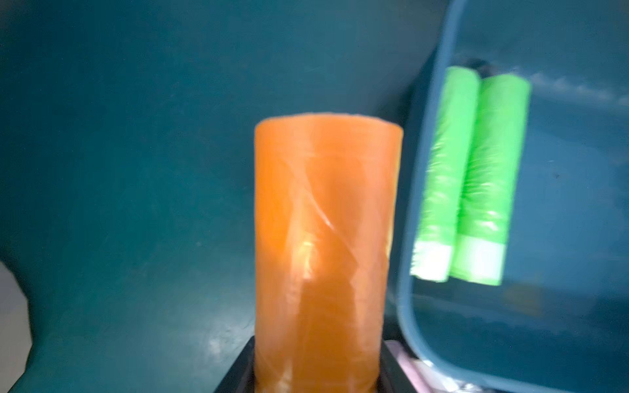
Query: Consider two claims. First: the labelled green roll located at [435, 235] is farther from the lens than the orange roll located at [326, 157]. Second: the orange roll located at [326, 157] is farther from the lens than the labelled green roll located at [435, 235]. Which one is wrong, the first claim or the second claim?
Result: the second claim
Query: Say the labelled green roll located at [435, 235] is blown leftward. Does it drift toward the middle or the edge of the image?
Result: the middle
Query: Seen from the wrist camera, if the gripper carried a box over to the labelled green roll located at [435, 235], which way would the gripper move, right or left?
Result: right
Query: Making a collage where they overlap and the real depth order is kept, which of the orange roll located at [326, 157] or the labelled green roll located at [435, 235] goes in front?
Result: the orange roll
